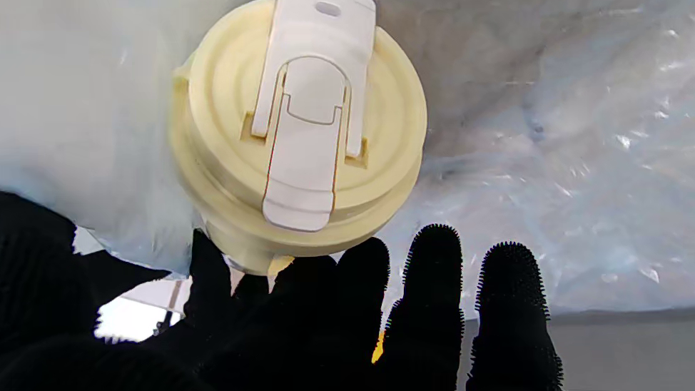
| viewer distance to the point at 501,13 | 145 mm |
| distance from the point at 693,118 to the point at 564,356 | 337 mm |
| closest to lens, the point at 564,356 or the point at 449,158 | the point at 449,158 |
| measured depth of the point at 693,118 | 183 mm |
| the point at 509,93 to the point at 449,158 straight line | 55 mm |
